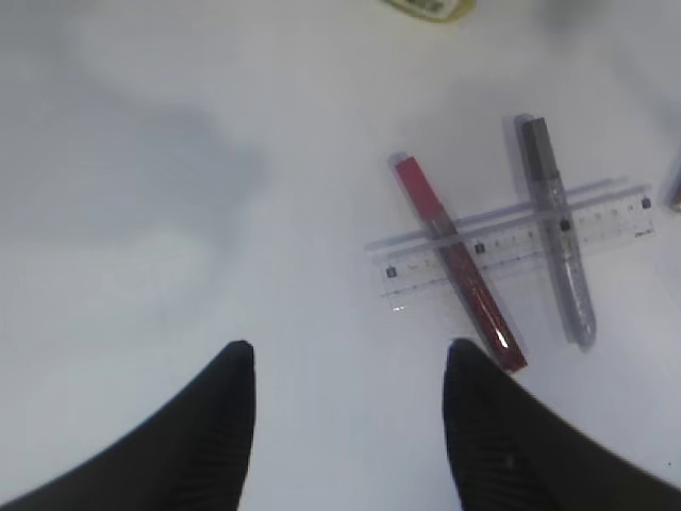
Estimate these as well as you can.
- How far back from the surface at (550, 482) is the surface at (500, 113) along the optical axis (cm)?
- About 22.4 centimeters.
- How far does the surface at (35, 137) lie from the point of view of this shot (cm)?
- About 26.0 centimeters.
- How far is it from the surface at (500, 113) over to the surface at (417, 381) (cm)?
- About 15.5 centimeters.
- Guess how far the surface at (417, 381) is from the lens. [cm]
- About 28.7 centimeters.
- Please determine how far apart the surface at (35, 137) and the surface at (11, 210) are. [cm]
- About 3.8 centimeters.
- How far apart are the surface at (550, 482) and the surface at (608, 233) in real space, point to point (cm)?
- About 26.4 centimeters.
